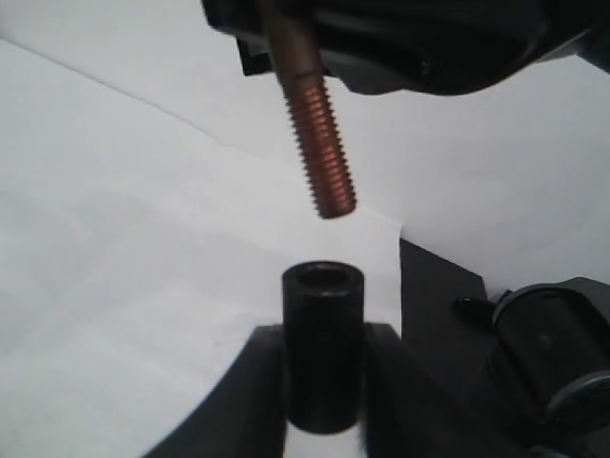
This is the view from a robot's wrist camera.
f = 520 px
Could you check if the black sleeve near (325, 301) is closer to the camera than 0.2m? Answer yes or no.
yes
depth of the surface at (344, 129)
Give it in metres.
roughly 0.654m
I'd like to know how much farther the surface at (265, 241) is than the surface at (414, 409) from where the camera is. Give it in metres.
roughly 0.484m
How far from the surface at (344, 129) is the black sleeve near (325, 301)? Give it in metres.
roughly 0.572m
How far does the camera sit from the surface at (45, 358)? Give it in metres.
roughly 0.356m
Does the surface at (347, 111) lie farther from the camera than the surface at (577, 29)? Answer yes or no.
yes
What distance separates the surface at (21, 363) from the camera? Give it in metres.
roughly 0.347m
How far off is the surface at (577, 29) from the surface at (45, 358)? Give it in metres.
roughly 0.355m
